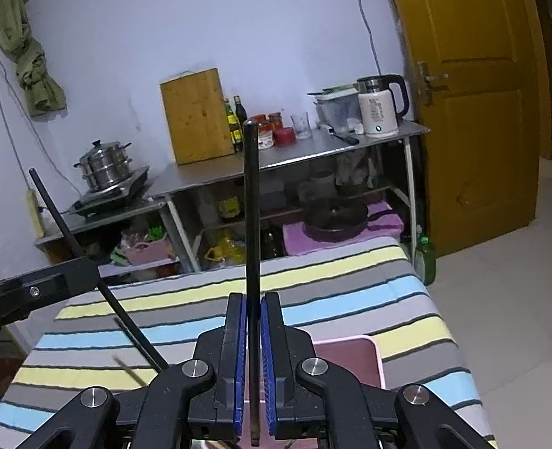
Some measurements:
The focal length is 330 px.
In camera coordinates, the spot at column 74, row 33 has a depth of 131 cm.
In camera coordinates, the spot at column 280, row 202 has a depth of 165 cm.
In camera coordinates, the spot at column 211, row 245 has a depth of 167 cm.
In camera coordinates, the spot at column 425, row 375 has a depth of 34 cm.
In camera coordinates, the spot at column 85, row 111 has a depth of 151 cm.
